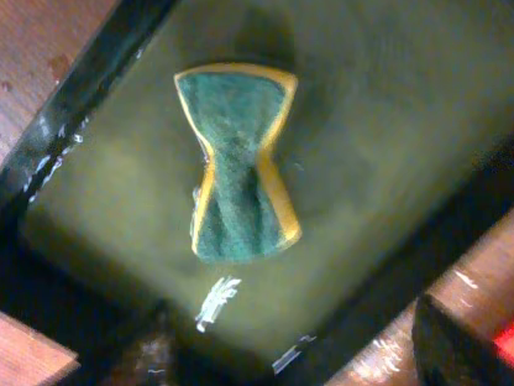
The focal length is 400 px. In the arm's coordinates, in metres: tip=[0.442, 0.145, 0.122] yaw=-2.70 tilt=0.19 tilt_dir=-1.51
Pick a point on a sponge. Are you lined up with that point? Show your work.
Sponge: at (235, 94)
Going straight down, the gripper lands at: (278, 187)
Gap right in the picture ~ -0.019 m
Gap up in the picture ~ 0.044 m
Picture right, in the arm's axes = (cos(yaw), sin(yaw)) = (cos(-2.70), sin(-2.70)) = (-0.904, -0.427)
Picture up, in the arm's axes = (-sin(yaw), cos(yaw)) = (0.427, -0.904)
Move = gap right * picture right + gap up * picture up = -0.019 * (-0.904, -0.427) + 0.044 * (0.427, -0.904) = (0.036, -0.032) m
Goal = tip + move = (0.442, 0.145) + (0.036, -0.032) = (0.478, 0.113) m
Length of the move = sqrt(0.036**2 + (-0.032)**2) = 0.048 m
Lined up (within 0.02 m)? 0.048 >= 0.02, so no
